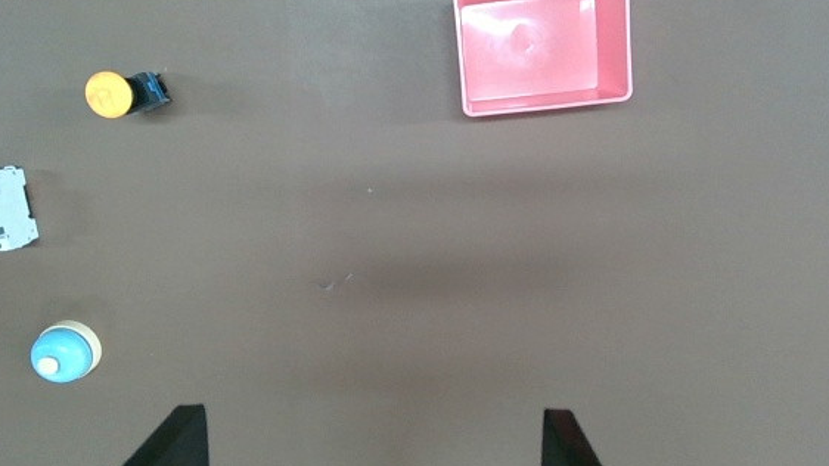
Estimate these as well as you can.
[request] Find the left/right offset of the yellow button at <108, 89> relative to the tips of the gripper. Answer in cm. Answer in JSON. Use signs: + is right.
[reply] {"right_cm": -24.8}
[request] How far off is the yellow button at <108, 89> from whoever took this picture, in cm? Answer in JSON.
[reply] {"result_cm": 48.0}
